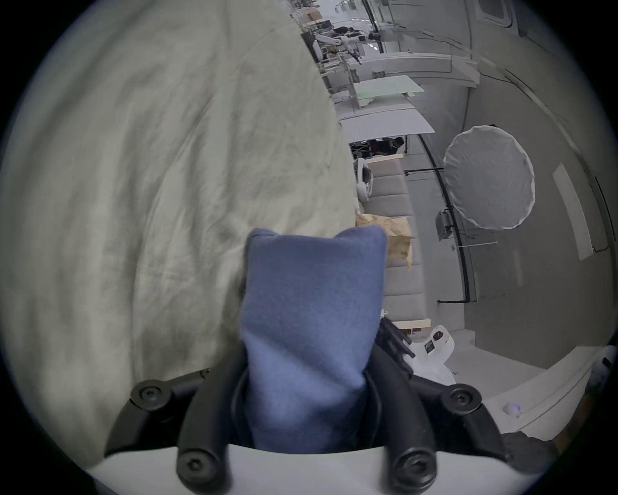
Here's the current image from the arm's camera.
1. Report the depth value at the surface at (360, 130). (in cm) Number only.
257.5
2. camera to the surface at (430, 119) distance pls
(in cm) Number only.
497.7
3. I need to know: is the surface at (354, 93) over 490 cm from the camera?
No.
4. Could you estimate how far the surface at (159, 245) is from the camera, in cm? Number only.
7.8
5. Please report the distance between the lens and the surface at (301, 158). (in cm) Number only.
27.5
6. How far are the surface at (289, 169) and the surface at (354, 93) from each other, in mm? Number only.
4082
